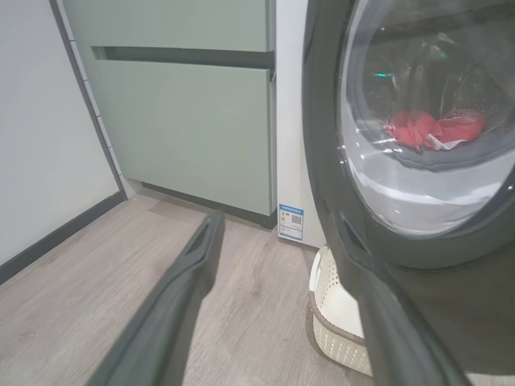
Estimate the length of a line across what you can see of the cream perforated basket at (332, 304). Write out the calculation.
True size ≈ 22.7 cm
Opposite edges: (321, 249), (345, 366)
Size in pixels = √((345 − 321)² + (366 − 249)²) = 119 px
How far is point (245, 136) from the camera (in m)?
0.648
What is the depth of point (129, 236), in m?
0.845
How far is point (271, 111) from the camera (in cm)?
58.5
